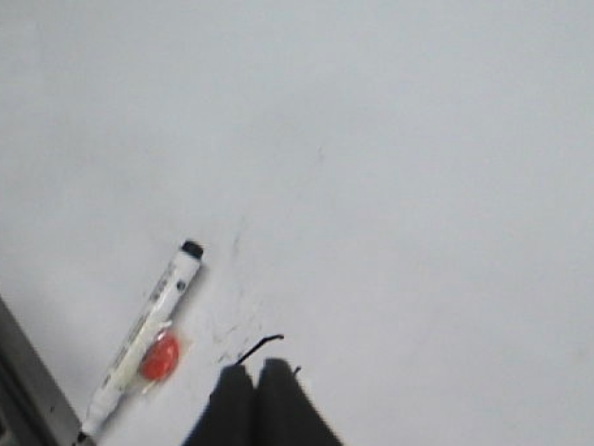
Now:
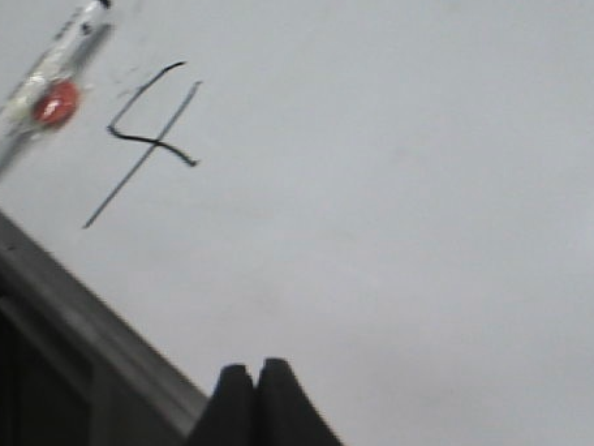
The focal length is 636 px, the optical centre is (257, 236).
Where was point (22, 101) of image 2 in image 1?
[127, 364]
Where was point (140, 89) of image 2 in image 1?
[239, 357]
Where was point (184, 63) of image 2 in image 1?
[283, 337]
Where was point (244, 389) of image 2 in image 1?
on the gripper
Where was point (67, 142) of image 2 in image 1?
[170, 403]
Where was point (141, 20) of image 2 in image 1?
[239, 268]
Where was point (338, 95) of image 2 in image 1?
[449, 432]
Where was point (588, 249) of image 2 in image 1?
out of view
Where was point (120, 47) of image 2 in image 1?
[219, 297]
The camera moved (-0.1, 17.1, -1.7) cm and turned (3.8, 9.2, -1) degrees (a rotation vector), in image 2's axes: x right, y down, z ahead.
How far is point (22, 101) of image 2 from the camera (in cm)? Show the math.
Match in image 1: (127, 364)
Lens distortion: small
With the camera's turn undone = (127, 364) rotated by (-3.8, -9.2, 1) degrees = (10, 413)
Parallax in y = 413 − 101 = 312 px
Pixels from centre = 413 − 236 = 177 px
Depth = (focal length × move down − pixels from centre × move ahead) / parallax = (636 × 17.1 − 177 × (-1.7)) / 312 = (10875.6 − (-300.9)) / 312 = 11176.5 / 312 = 35.8 cm
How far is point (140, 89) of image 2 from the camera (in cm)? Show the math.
Match in image 1: (239, 357)
Lens distortion: small
With the camera's turn undone = (239, 357) rotated by (-3.8, -9.2, 1) degrees = (132, 403)
Parallax in y = 403 − 89 = 314 px
Pixels from centre = 403 − 236 = 167 px
Depth = (focal length × move down − pixels from centre × move ahead) / parallax = (636 × 17.1 − 167 × (-1.7)) / 314 = (10875.6 − (-283.9)) / 314 = 11159.5 / 314 = 35.5 cm
